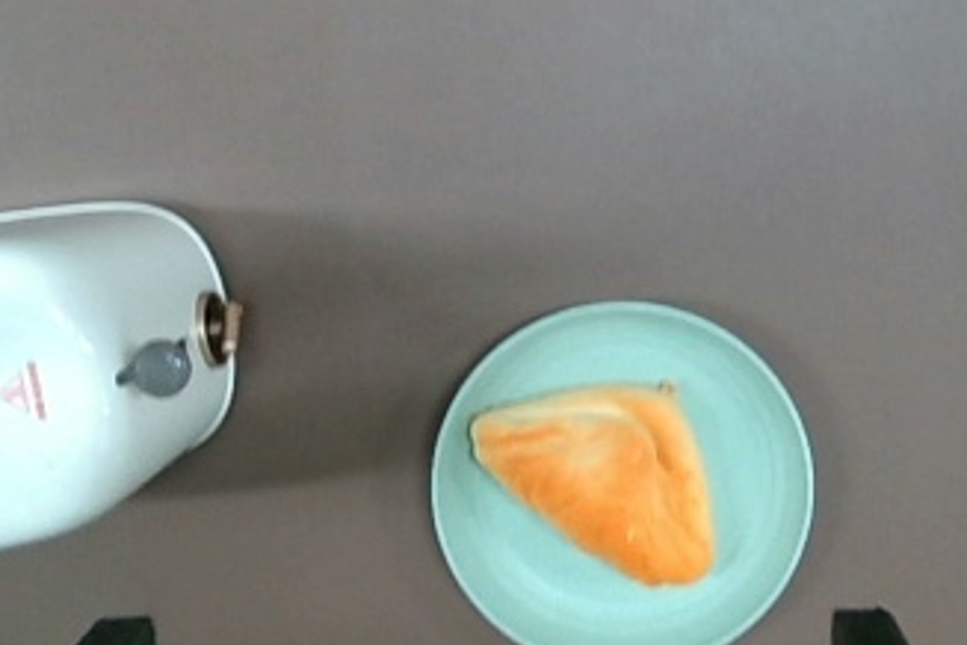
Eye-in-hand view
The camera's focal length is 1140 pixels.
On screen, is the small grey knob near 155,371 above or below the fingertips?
above

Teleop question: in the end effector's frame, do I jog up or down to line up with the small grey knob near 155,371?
down

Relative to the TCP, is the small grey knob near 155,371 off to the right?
no

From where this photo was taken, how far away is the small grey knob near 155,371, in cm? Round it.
~47 cm

